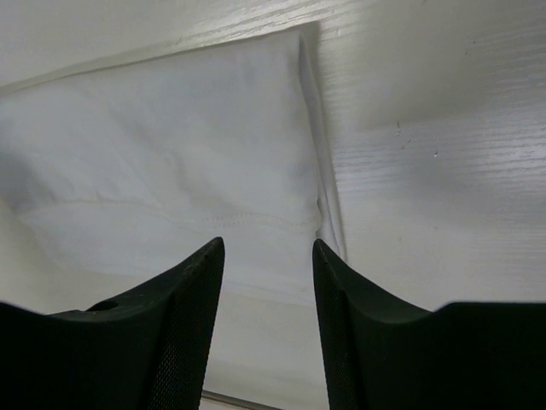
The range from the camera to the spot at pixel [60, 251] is 14.5 in.
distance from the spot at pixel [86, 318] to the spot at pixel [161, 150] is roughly 7.2 in
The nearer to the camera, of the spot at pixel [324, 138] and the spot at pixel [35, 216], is the spot at pixel [324, 138].
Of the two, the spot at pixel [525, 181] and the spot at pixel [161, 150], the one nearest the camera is the spot at pixel [525, 181].
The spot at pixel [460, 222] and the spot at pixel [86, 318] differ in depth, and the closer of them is the spot at pixel [86, 318].
